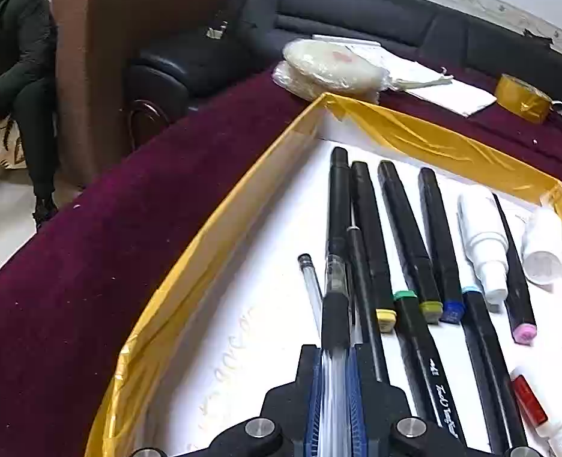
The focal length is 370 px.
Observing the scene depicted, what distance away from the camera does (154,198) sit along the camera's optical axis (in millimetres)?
226

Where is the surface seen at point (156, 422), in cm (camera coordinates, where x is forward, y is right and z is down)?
(12.7, -5.2, 7.4)

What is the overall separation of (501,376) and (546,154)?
417 millimetres

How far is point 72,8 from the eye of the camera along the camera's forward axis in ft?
2.90

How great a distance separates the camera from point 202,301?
0.569ft

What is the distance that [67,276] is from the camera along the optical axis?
17.2cm

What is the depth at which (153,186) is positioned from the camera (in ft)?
0.77

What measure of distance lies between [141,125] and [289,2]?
0.79 meters

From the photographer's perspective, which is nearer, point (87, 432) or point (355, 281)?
point (87, 432)

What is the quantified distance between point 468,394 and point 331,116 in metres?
0.24

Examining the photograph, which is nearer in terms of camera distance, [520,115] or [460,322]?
[460,322]

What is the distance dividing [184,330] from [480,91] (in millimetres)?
622

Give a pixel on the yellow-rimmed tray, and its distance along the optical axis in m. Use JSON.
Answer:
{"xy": [189, 281], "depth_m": 0.148}

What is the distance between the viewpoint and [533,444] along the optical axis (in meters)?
0.12

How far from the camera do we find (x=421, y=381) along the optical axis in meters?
0.14

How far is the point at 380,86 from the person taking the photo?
0.38 metres

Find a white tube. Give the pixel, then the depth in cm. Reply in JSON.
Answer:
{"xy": [549, 400], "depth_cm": 12.0}

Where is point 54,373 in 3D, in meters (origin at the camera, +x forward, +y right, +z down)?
(0.132, -0.102, 0.059)

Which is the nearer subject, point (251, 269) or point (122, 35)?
point (251, 269)

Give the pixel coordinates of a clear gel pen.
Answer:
(334, 441)
